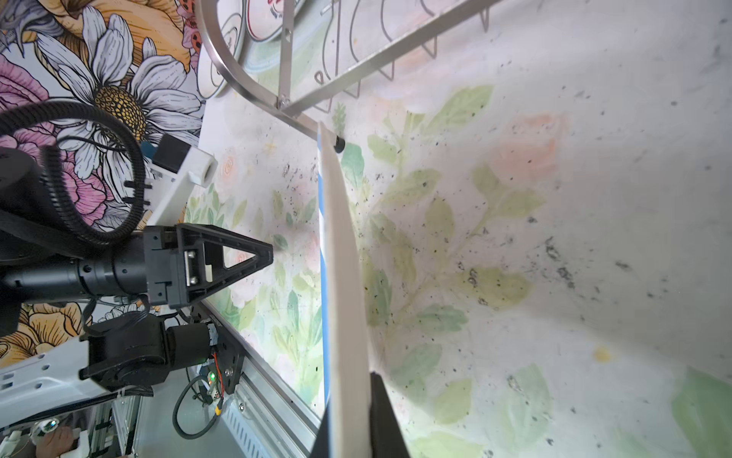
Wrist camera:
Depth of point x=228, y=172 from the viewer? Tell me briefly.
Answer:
Its depth is about 45.7 centimeters.
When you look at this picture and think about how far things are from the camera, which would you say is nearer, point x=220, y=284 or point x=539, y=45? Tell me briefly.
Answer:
Point x=539, y=45 is in front.
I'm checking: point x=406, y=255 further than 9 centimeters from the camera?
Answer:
yes
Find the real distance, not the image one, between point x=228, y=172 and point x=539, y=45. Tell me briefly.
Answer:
Somewhere around 45.4 centimeters.
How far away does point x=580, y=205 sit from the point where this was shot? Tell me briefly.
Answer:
About 15.7 centimeters from the camera.
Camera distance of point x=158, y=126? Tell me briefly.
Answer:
It's about 54.5 centimeters away.
